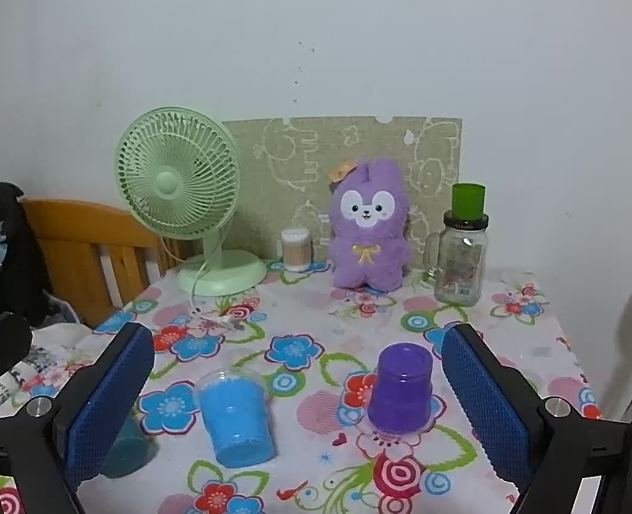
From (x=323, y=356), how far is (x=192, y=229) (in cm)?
28.9

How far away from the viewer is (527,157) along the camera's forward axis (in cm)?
59.0

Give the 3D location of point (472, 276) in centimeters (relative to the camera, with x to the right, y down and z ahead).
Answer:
(24.1, 3.4, 54.3)

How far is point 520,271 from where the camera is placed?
0.66m

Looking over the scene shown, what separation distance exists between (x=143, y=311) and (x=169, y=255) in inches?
8.75

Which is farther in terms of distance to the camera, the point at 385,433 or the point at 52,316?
the point at 52,316

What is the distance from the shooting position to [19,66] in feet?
2.39

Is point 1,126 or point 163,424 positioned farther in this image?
point 1,126

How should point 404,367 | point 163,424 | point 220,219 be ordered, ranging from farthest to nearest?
point 220,219 → point 163,424 → point 404,367

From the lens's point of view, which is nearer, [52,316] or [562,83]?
[562,83]

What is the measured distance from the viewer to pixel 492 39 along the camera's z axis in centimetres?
52.4

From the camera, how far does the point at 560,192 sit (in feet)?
1.95

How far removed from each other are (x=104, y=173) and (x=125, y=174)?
0.33 metres

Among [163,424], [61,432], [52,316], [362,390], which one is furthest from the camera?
[52,316]

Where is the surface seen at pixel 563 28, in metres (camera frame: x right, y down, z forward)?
(0.461, -0.397, 0.475)

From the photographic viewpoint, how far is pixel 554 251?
0.64 meters

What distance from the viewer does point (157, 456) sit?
1.041ft

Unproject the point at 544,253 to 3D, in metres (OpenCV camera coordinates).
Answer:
(0.453, 0.002, 0.645)

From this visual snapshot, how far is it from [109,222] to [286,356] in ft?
1.95

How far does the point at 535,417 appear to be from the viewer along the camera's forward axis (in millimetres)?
69

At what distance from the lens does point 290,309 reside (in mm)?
596

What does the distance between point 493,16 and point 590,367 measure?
2.618 feet

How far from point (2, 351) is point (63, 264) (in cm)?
102.5
